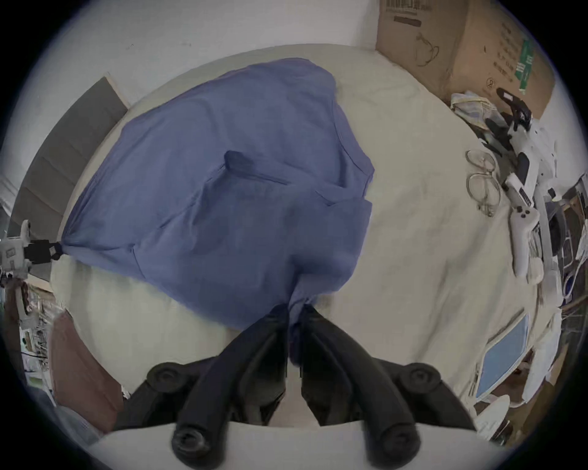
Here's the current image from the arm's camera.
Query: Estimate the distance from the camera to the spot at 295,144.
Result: ~16.8 cm.
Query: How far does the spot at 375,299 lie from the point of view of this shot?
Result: ~12.1 cm.
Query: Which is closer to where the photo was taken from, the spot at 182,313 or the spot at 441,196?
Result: The spot at 182,313.
